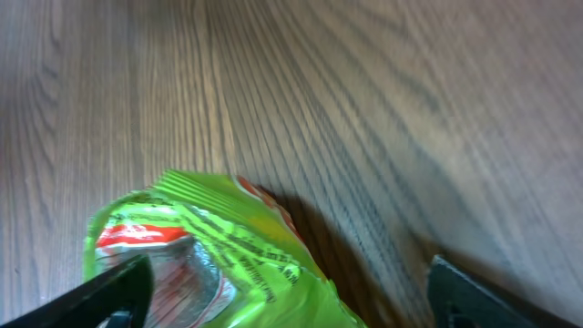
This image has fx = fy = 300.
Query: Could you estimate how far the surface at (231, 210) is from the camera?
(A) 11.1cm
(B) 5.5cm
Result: (A) 11.1cm
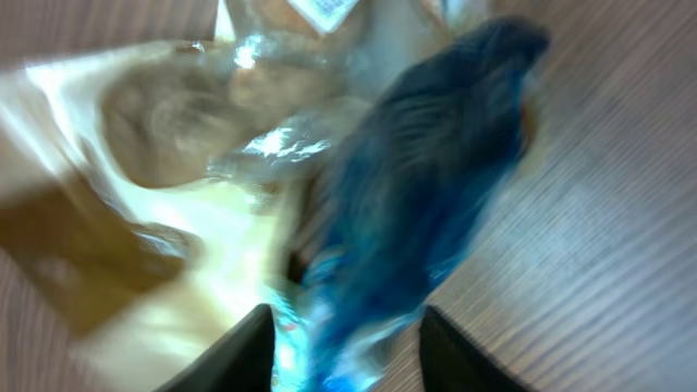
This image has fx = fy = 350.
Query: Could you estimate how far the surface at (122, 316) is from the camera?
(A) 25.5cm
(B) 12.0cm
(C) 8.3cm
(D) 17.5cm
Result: (A) 25.5cm
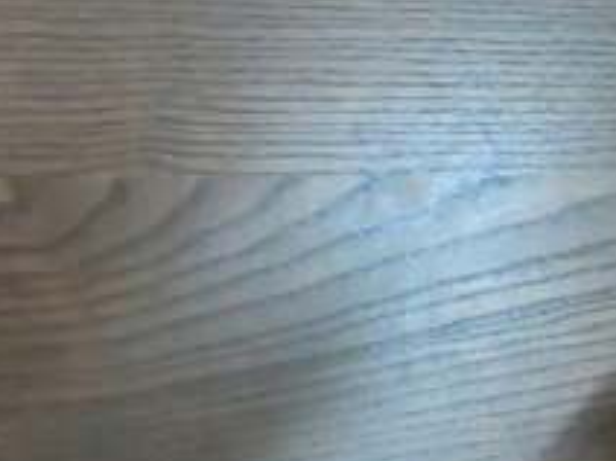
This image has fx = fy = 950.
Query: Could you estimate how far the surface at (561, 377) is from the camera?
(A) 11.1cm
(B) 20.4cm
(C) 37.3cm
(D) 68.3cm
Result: (C) 37.3cm
